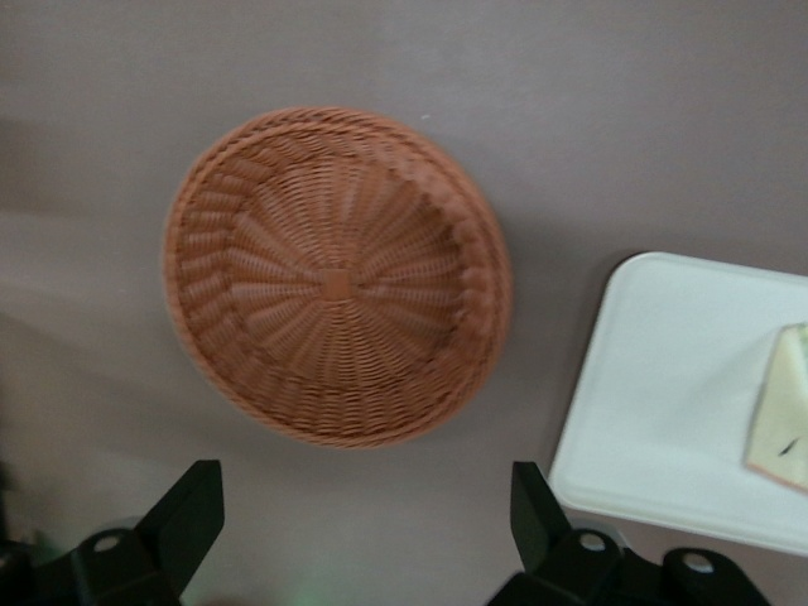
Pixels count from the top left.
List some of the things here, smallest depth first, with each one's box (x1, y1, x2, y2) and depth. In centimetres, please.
1. brown wicker basket: [164, 107, 511, 447]; 44.1 cm
2. white cutting board: [550, 252, 808, 556]; 46.1 cm

